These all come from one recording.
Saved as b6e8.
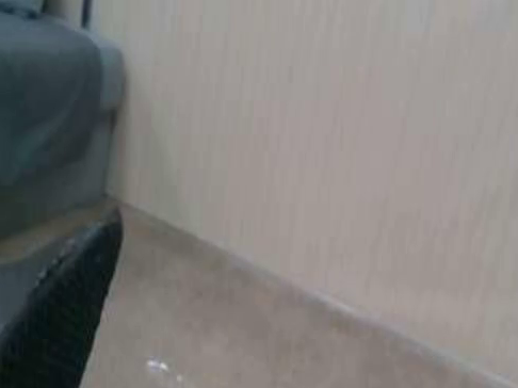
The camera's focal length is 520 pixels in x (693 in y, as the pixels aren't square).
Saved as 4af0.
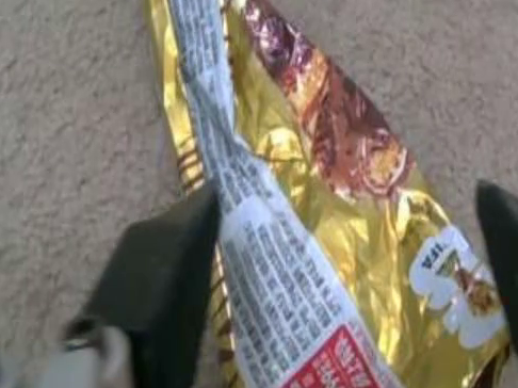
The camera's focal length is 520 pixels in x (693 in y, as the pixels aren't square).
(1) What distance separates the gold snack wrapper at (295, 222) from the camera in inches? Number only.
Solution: 6.0
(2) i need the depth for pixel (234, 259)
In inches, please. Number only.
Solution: 6.0
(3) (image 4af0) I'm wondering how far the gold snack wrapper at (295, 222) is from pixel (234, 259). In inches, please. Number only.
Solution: 0.8
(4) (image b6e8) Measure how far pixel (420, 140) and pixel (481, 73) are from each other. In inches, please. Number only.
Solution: 5.8
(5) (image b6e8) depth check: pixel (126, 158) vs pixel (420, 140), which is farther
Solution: pixel (126, 158)
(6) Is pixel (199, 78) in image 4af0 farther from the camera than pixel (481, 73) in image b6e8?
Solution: no
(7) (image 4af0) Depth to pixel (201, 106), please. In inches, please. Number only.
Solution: 6.6
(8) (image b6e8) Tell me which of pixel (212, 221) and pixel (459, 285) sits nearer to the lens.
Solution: pixel (459, 285)
